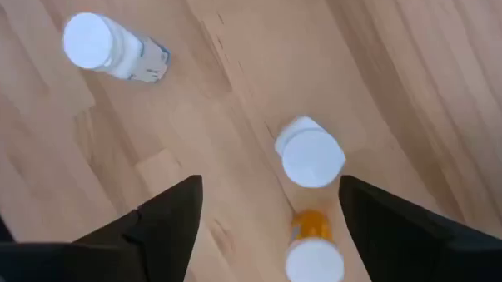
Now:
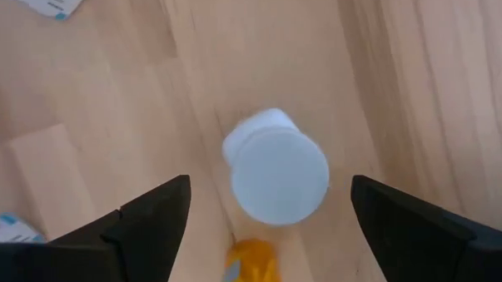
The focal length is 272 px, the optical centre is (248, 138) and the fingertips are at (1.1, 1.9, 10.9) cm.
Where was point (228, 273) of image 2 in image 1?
[292, 236]
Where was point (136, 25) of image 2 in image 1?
[203, 75]
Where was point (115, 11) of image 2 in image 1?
[188, 69]
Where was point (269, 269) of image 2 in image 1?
[323, 229]
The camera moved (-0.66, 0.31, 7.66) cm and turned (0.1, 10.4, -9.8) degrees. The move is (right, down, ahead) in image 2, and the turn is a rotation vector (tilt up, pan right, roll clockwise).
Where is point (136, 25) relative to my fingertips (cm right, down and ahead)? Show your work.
Same point in image 1: (203, 75)
Lens distortion: small
With the camera's turn undone = (203, 75) rotated by (-0.1, -10.4, 9.8) degrees = (163, 61)
Parallax in y = 61 − 25 = 36 px
Pixels from centre = 61 − 138 = -77 px
Depth = (focal length × move down − pixels from centre × move ahead) ÷ parallax = (272 × 0.31 − (-77) × 7.66) ÷ 36 = (84.32 − (-589.82)) ÷ 36 = 674.14 ÷ 36 = 18.7 cm
Right of the camera ≈ -7.8 cm
Down from the camera ≈ -7.9 cm
From the fingertips = (right, down, depth) − fingertips = (-7.8, -7.9, 18.7) − (1.1, 1.9, 10.9) = (-8.9, -9.8, 7.8) cm
Is that point where the fingertips would close? no
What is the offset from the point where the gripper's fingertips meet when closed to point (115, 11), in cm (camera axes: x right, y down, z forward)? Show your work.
Same point in image 1: (188, 69)
Lens distortion: small
With the camera's turn undone = (188, 69) rotated by (-0.1, -10.4, 9.8) degrees = (147, 52)
Parallax in y = 52 − 11 = 41 px
Pixels from centre = 52 − 138 = -86 px
Depth = (focal length × move down − pixels from centre × move ahead) ÷ parallax = (272 × 0.31 − (-86) × 7.66) ÷ 41 = (84.32 − (-658.76)) ÷ 41 = 743.08 ÷ 41 = 18.1 cm
Right of the camera ≈ -9.0 cm
Down from the camera ≈ -8.6 cm
From the fingertips = (right, down, depth) − fingertips = (-9.0, -8.6, 18.1) − (1.1, 1.9, 10.9) = (-10.1, -10.5, 7.2) cm
Is that point where the fingertips would close? no
